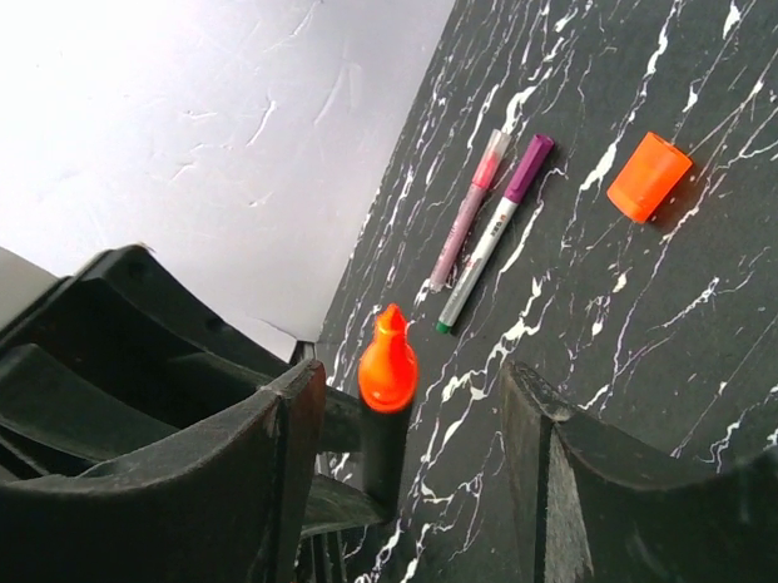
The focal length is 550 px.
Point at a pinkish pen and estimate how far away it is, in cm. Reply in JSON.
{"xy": [497, 141], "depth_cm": 36.7}
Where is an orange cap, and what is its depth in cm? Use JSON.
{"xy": [657, 168], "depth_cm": 21.9}
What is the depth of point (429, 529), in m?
0.323
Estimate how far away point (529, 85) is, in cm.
36.7
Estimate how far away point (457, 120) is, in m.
0.466
